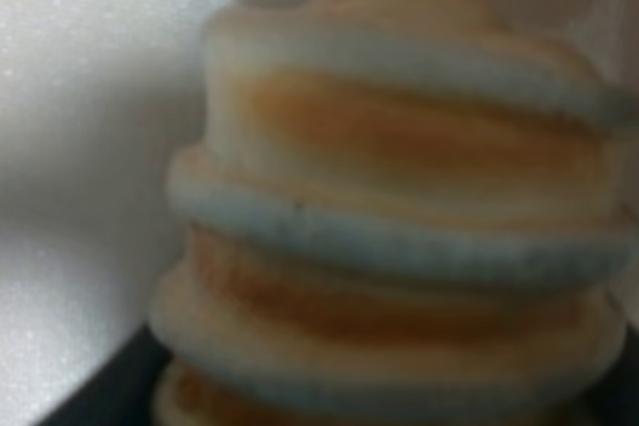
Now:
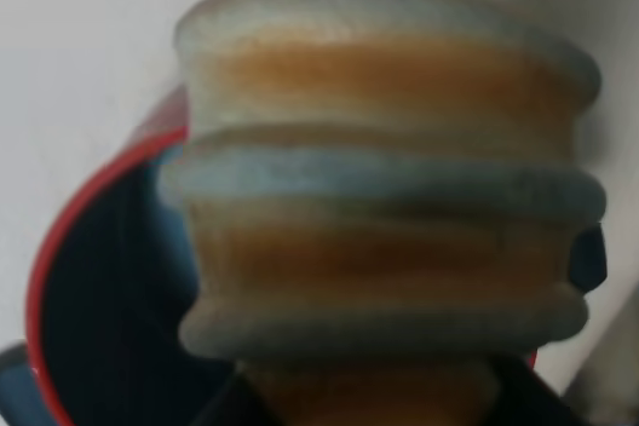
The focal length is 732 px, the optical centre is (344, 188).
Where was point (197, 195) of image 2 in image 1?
moved
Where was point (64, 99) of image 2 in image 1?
out of view
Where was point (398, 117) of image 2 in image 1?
moved
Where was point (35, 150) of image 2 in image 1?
out of view
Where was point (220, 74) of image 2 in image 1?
moved
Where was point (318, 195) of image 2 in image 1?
moved
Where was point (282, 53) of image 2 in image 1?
moved
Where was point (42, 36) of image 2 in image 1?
out of view
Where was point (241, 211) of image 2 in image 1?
moved
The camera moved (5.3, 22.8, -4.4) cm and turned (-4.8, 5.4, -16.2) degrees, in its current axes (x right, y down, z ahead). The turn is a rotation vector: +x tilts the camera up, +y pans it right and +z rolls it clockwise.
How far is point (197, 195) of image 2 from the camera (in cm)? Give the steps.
In image 1: it moved, so can't triangulate
Depth by eye ≈ 8.9 cm
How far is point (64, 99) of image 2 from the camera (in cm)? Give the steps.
In image 1: out of view, so can't triangulate
Depth by eye ≈ 24.9 cm
